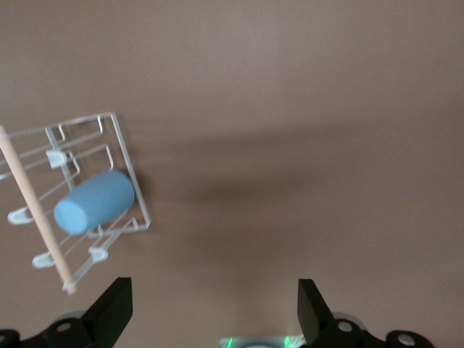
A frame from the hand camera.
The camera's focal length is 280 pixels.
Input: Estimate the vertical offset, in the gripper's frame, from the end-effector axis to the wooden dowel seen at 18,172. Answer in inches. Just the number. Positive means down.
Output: -2
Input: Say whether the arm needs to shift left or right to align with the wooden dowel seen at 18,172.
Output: left
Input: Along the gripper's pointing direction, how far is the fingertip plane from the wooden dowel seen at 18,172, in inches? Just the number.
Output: 8
